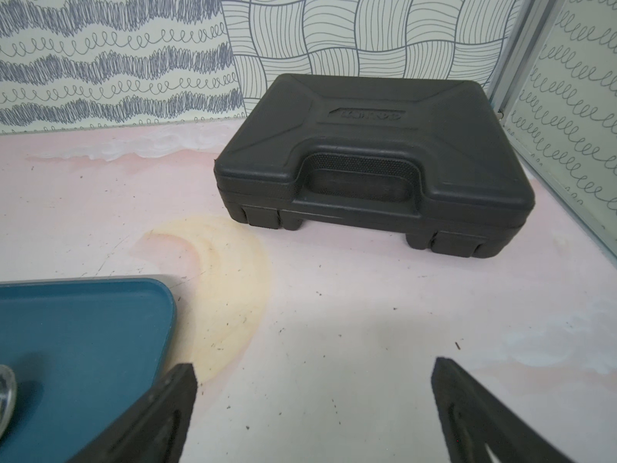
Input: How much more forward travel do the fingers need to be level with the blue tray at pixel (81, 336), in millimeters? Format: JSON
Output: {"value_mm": 67}
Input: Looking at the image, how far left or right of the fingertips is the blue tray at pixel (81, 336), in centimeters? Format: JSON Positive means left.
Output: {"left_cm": 16.1}
